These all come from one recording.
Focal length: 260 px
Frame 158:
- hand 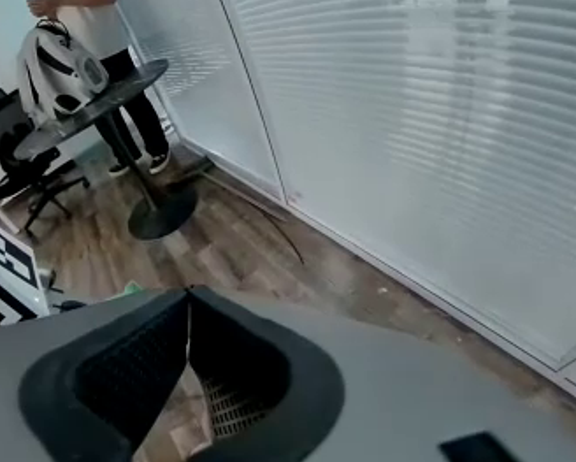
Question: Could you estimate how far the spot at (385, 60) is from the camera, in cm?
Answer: 47cm

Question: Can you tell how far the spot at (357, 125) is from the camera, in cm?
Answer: 65cm

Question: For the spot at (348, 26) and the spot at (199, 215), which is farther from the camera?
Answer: the spot at (199, 215)

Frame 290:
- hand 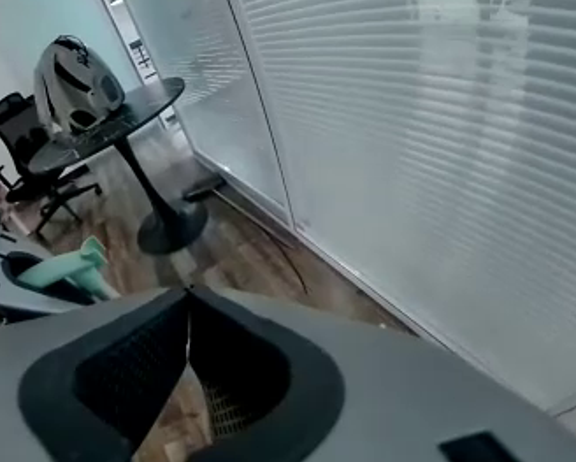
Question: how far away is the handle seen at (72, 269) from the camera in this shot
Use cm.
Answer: 18cm

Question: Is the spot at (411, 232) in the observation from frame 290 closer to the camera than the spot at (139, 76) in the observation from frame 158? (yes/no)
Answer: yes

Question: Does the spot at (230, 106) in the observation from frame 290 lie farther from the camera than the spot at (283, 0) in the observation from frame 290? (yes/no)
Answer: yes

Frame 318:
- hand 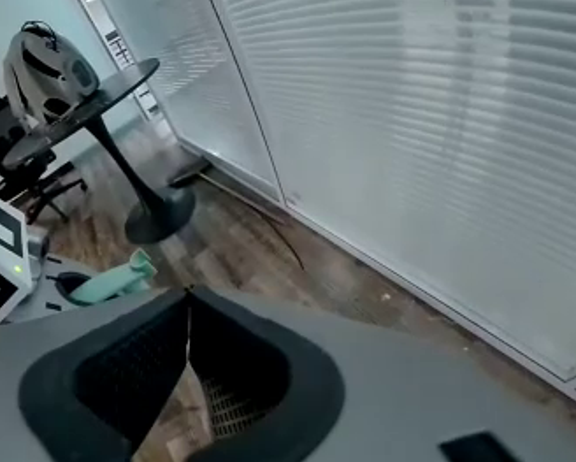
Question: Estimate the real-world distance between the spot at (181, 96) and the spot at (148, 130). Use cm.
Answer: 118cm

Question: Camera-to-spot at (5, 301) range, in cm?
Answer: 11cm

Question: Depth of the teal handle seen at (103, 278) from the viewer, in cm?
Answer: 20cm

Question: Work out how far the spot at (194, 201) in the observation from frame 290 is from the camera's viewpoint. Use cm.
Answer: 152cm

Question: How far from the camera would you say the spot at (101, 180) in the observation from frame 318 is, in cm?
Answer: 176cm

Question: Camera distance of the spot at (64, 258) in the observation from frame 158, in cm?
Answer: 126cm

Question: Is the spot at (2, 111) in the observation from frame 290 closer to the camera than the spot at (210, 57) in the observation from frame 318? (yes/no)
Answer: no

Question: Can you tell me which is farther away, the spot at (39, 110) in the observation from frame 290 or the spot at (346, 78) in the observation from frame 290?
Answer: the spot at (39, 110) in the observation from frame 290

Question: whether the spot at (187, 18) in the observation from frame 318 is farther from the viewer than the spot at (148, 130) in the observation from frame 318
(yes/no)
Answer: no

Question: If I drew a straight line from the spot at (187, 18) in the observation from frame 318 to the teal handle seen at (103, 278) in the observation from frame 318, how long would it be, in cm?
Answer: 86cm

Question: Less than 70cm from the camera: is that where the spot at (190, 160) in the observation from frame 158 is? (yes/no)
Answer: no

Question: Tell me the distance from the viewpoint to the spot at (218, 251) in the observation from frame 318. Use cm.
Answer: 111cm

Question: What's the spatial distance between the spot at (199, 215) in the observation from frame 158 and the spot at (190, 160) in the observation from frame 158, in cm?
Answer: 52cm

